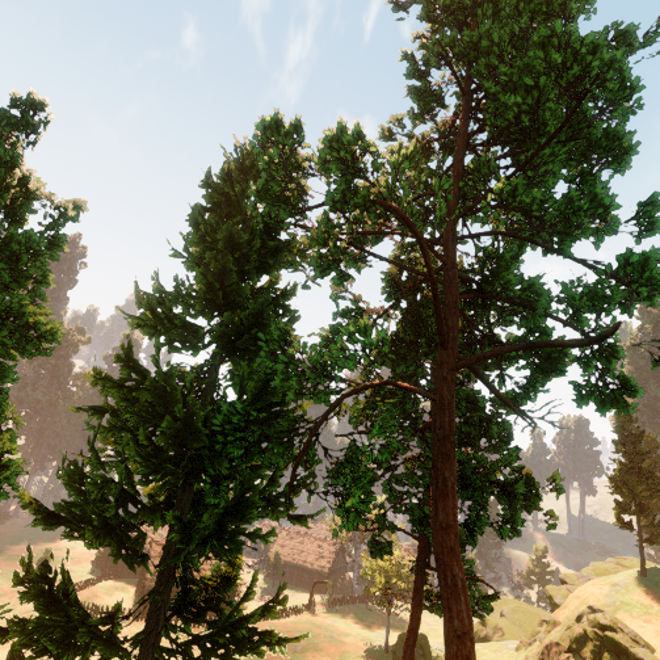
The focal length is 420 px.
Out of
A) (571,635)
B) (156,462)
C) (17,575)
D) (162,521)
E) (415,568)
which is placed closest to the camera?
(156,462)

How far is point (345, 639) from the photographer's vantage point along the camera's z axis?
4944 cm

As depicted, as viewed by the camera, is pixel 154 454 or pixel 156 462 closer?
pixel 156 462

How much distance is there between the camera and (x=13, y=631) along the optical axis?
39.5 feet

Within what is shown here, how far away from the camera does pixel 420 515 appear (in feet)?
57.1

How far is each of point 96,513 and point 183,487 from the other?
2954 mm

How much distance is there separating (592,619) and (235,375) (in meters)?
34.3

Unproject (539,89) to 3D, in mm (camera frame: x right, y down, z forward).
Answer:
(6316, -7222, 12805)

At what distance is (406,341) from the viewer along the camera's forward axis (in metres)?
21.0

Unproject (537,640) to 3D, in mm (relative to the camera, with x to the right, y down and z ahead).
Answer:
(19327, 29056, 39225)

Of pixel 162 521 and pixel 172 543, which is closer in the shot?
pixel 172 543

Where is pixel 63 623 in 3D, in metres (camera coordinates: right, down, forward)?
(-7.94, 8.76, 12.31)

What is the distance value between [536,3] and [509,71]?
7.68 ft

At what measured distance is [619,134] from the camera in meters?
15.6

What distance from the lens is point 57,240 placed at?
11398mm

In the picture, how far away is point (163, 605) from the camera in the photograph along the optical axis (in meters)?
14.8

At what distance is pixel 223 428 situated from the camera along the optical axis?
13.0 m

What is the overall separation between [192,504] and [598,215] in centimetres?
1882

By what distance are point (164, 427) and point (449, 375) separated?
30.4 feet

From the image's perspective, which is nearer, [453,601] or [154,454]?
[453,601]

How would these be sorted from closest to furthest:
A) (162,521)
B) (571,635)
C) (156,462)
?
(156,462) < (162,521) < (571,635)

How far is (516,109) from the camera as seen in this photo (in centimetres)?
1292

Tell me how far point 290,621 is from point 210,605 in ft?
148
